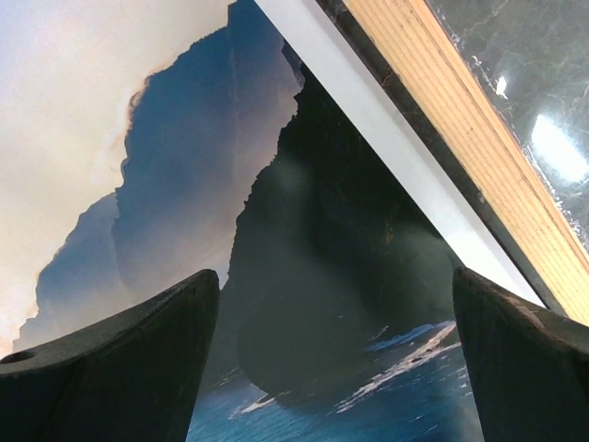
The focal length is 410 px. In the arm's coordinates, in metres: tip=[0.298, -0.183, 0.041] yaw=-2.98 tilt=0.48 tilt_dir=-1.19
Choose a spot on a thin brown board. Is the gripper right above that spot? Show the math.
Thin brown board: at (400, 23)
Spot straight below the gripper: (342, 242)
Offset right in the picture ≈ 0.021 m
Offset up in the picture ≈ 0.084 m
Picture right, in the arm's axes = (cos(yaw), sin(yaw)) = (cos(-2.98), sin(-2.98)) = (-0.987, -0.161)
Picture up, in the arm's axes = (-sin(yaw), cos(yaw)) = (0.161, -0.987)
Move = offset right × picture right + offset up × picture up = 0.021 × (-0.987, -0.161) + 0.084 × (0.161, -0.987) = (-0.007, -0.086) m
New position = tip + move = (0.298, -0.183) + (-0.007, -0.086) = (0.291, -0.269) m
Length of the move = √((-0.007)² + (-0.086)²) = 0.086 m
Lined up (within 0.02 m)? 0.086 ≥ 0.02, so no
